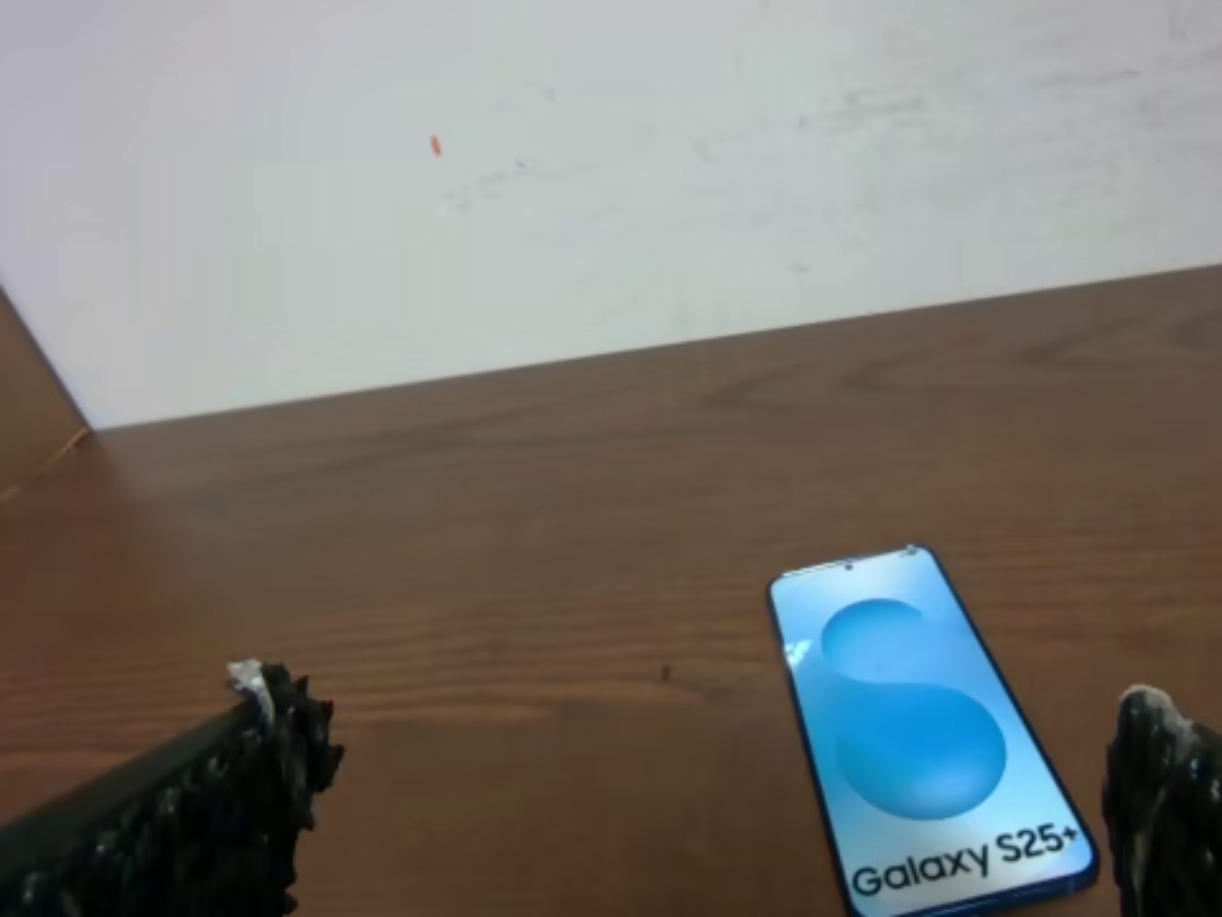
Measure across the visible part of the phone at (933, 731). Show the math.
Real size: about 7.4 cm
Opposite edges: (810, 761), (1018, 711)
Apparent size = sqrt((1018 - 810)^2 + (761 - 711)^2) = 214 px
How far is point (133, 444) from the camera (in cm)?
64.0
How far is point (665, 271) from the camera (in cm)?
59.7
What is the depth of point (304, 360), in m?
0.639
